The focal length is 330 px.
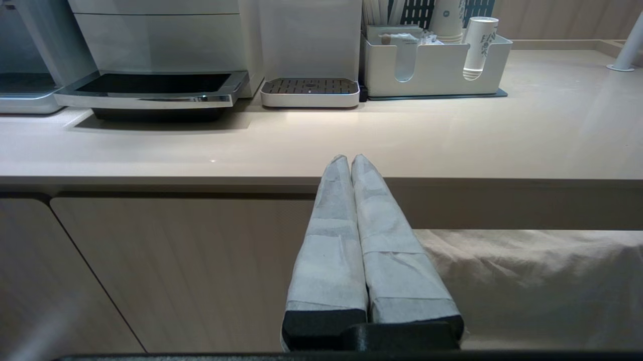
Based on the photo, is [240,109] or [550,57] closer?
[240,109]

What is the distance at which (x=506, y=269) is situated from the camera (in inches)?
28.73

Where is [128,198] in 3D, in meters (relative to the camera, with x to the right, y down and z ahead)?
(-0.270, 0.019, 0.464)

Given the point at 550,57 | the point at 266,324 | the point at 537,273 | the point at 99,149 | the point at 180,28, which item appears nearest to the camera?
the point at 99,149

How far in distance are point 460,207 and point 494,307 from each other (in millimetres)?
425

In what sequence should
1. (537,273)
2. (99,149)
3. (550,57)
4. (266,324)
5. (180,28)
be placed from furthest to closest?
1. (550,57)
2. (537,273)
3. (266,324)
4. (180,28)
5. (99,149)

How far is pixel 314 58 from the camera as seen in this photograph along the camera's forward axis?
656 millimetres

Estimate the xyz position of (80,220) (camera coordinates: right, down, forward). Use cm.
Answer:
(-36.5, 5.4, 49.9)

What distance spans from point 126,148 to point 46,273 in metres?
0.28

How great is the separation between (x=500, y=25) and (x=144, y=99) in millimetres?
977

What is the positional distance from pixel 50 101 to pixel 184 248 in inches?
15.16

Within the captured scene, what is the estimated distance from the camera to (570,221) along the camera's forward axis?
47.7 cm

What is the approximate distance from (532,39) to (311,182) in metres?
0.95

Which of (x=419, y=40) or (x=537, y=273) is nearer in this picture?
(x=419, y=40)

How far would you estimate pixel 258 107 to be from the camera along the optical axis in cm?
62.8

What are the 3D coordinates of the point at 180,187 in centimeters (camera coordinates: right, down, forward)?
(-19.3, 0.3, 45.6)

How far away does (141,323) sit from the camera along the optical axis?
65.9 centimetres

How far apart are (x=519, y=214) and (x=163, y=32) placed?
25.66 inches

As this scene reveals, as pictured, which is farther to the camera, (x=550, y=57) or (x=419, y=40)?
(x=550, y=57)

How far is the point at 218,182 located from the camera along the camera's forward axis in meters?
0.45

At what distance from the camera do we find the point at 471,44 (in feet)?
2.06

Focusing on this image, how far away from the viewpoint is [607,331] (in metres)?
0.72

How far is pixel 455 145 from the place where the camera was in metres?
0.51
